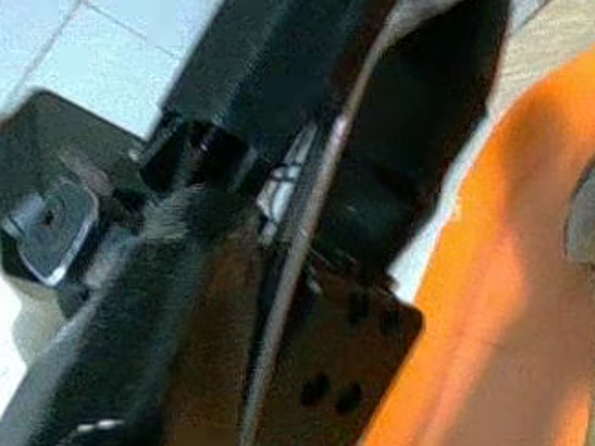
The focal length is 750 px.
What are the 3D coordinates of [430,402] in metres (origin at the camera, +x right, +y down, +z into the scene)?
(0.053, 0.070, 0.290)

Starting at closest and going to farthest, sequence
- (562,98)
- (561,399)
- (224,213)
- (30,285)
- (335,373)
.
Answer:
(224,213) → (335,373) → (30,285) → (561,399) → (562,98)

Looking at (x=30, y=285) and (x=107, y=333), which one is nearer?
(x=107, y=333)

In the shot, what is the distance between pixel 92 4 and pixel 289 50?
0.711 meters

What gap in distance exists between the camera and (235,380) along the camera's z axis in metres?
0.091

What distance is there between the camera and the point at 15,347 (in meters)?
0.139

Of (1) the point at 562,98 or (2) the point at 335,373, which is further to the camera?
(1) the point at 562,98

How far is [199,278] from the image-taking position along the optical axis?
0.075 m

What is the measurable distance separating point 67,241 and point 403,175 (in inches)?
15.10

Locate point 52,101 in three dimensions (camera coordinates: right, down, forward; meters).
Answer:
(-0.059, -0.030, 0.183)

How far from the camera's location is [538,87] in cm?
31.3

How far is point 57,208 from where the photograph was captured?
0.395ft

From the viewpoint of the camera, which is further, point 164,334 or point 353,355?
point 353,355

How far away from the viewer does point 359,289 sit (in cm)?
12.2

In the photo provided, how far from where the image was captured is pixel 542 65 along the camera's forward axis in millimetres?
348

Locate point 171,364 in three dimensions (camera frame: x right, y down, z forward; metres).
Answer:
(-0.011, 0.012, 0.066)

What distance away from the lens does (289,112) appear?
0.117 meters

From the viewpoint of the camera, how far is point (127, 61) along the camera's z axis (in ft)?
2.520

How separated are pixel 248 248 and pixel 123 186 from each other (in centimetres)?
3.5

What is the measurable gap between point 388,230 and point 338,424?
1.159ft

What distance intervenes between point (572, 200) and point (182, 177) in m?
0.165

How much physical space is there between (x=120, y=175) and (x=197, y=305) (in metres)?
0.059

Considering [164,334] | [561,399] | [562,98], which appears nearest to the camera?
[164,334]
